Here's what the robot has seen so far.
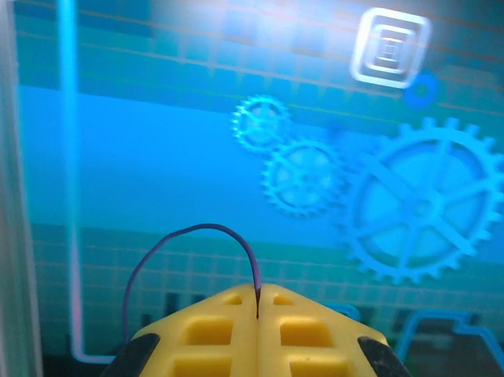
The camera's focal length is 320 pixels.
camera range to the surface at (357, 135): 45.0 centimetres
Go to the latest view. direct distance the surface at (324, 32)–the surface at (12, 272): 54.6 centimetres
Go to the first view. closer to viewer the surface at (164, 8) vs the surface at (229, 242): the surface at (164, 8)
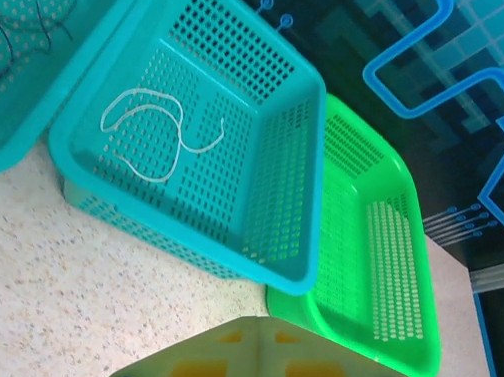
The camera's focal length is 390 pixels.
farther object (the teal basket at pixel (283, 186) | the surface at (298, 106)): the surface at (298, 106)
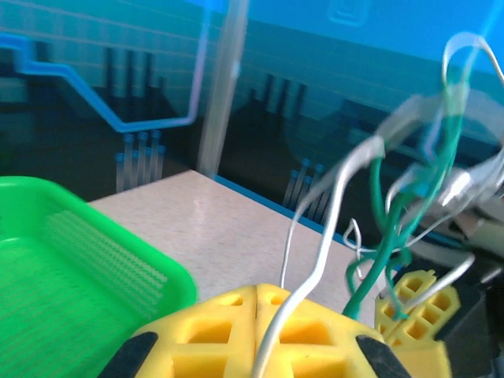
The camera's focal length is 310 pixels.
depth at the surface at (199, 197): 73.5 centimetres
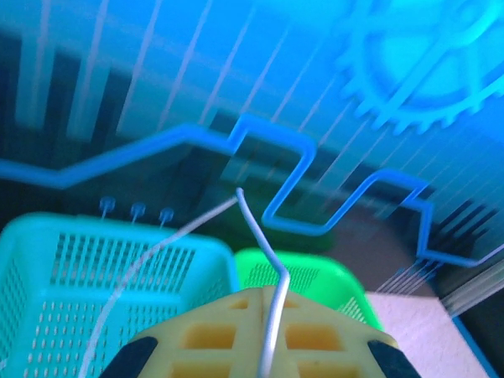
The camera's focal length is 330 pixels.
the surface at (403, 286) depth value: 75.0 centimetres
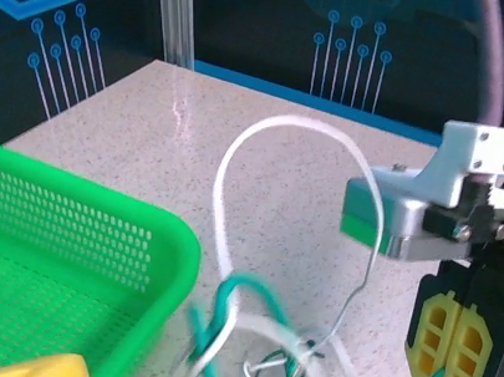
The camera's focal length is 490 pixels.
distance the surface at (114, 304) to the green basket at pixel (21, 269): 10.1 centimetres
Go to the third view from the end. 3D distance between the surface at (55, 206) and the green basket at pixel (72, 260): 8.5 centimetres
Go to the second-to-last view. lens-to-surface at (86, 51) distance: 27.7 centimetres
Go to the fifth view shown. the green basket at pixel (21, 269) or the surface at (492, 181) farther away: the green basket at pixel (21, 269)
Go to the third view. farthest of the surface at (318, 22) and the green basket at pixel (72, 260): the surface at (318, 22)
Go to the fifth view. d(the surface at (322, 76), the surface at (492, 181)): 65.5 centimetres
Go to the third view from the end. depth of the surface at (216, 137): 84.2 centimetres
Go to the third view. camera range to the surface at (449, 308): 17.9 centimetres
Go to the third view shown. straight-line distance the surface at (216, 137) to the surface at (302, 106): 25.4 centimetres
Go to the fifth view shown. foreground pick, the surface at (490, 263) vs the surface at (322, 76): the surface at (490, 263)
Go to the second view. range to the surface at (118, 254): 36.9 centimetres
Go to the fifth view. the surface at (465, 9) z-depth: 18.7 centimetres
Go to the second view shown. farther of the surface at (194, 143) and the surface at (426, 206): the surface at (426, 206)
